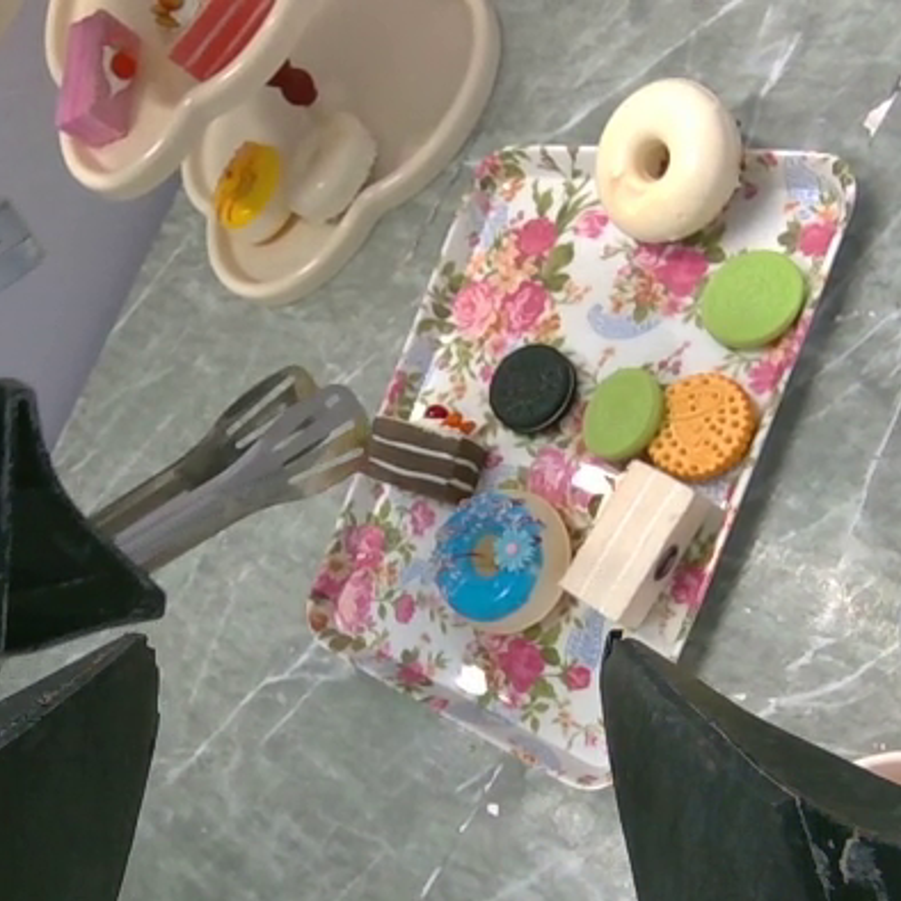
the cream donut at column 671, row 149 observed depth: 39.9 cm
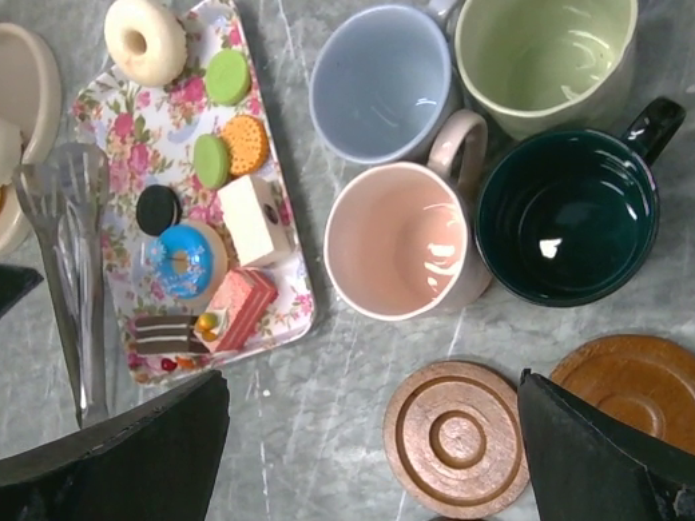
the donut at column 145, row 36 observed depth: 43.0 cm
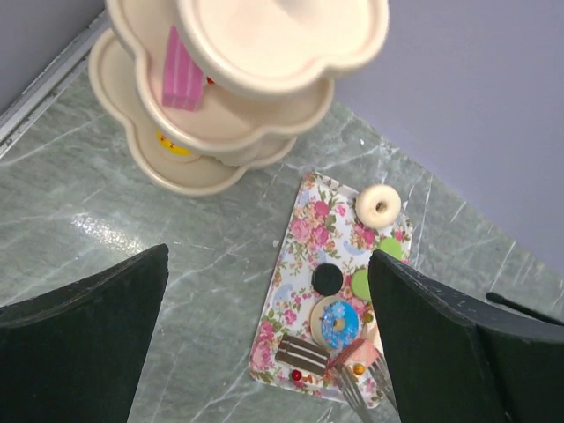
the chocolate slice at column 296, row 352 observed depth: 43.5 cm
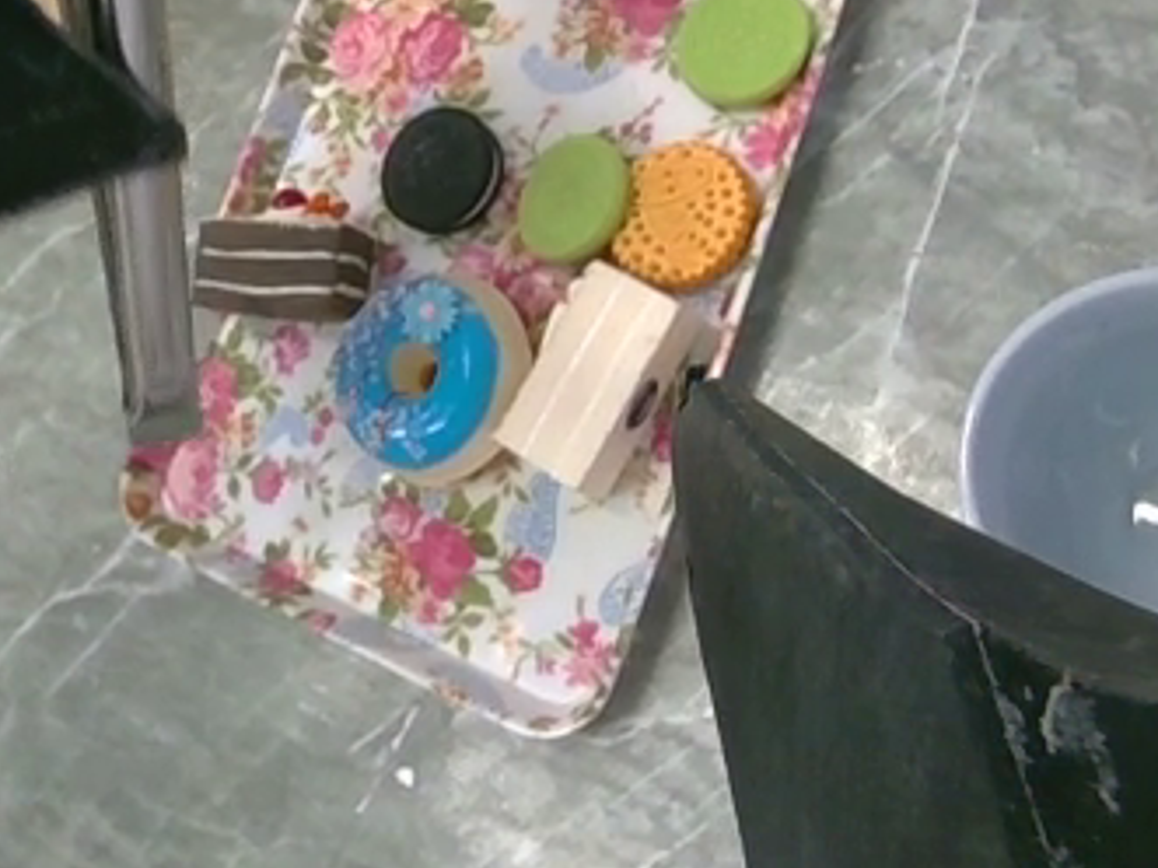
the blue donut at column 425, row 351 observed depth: 44.8 cm
